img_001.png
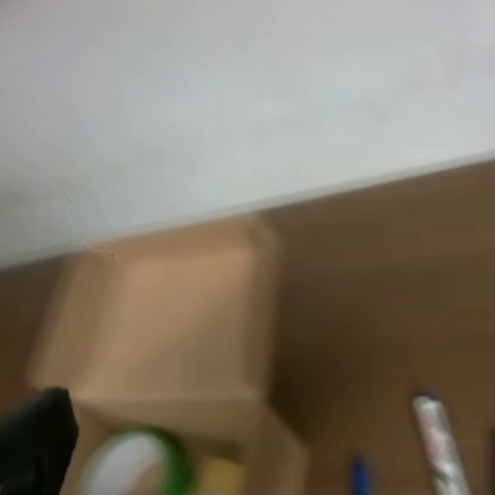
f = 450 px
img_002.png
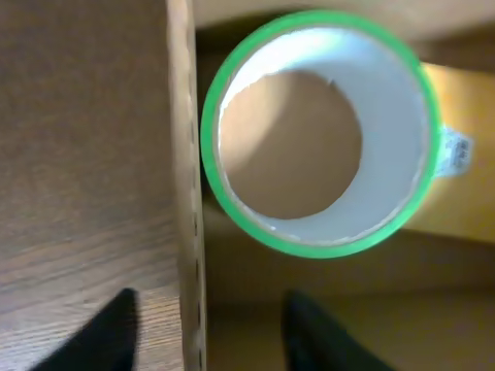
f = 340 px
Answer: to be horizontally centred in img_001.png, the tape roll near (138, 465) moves right.
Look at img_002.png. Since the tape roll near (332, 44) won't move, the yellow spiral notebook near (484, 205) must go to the left in the image to meet it.
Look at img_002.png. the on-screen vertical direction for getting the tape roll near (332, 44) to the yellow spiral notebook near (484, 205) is down
